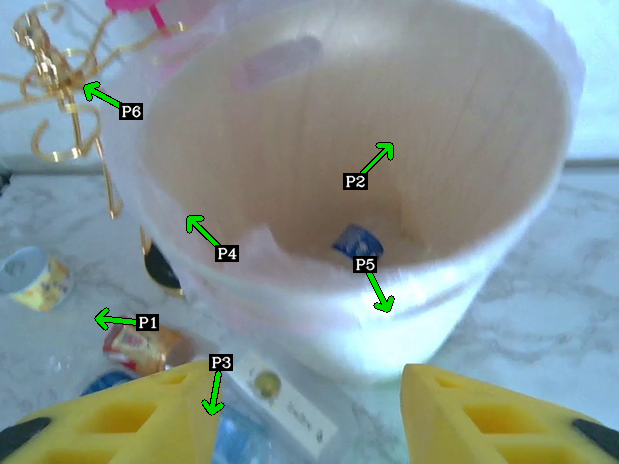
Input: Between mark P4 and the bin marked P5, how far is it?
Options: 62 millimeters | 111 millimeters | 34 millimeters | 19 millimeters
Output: 111 millimeters
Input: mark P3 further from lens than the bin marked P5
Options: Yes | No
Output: No
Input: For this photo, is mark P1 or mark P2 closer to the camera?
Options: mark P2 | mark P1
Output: mark P2
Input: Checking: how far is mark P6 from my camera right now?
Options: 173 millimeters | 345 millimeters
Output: 345 millimeters
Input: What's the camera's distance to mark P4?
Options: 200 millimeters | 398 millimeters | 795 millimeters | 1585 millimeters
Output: 200 millimeters
